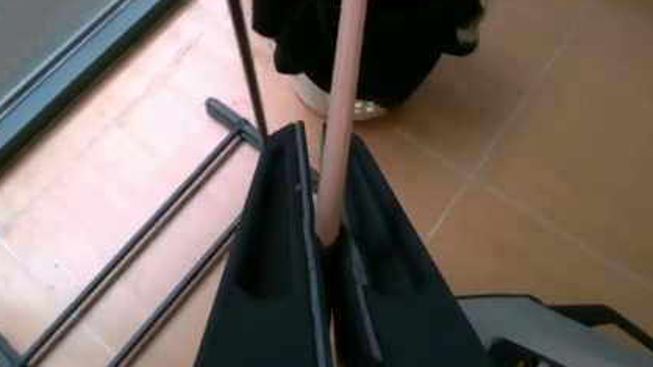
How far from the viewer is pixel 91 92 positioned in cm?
132.6

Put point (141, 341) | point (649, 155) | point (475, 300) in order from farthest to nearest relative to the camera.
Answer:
point (649, 155) > point (141, 341) > point (475, 300)

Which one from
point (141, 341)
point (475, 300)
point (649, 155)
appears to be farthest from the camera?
point (649, 155)

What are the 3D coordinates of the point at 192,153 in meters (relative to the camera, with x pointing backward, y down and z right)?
(-1.260, -0.076, -0.341)

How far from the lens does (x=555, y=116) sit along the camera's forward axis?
4.342 feet

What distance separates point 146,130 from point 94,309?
46.2 centimetres

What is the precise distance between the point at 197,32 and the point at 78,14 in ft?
1.051

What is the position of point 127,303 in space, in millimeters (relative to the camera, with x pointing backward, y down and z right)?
(-1115, 270, -450)

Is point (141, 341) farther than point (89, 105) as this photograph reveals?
No

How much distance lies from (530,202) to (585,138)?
229mm

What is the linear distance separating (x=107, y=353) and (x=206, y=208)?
38.6cm

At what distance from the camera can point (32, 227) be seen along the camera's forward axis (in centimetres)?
117.8

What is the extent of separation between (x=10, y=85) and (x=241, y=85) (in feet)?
1.969

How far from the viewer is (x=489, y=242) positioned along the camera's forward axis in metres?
1.199

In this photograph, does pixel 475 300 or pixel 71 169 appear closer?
pixel 475 300

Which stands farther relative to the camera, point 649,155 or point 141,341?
point 649,155

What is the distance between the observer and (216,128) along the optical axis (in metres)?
1.288

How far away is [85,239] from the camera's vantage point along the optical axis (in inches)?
45.96

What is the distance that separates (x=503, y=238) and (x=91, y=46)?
45.77 inches

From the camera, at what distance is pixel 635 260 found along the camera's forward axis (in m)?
1.196

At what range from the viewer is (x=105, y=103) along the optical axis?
1.313 m

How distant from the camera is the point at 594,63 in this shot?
1382 mm

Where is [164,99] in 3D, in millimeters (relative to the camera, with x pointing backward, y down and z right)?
(-1321, -226, -436)
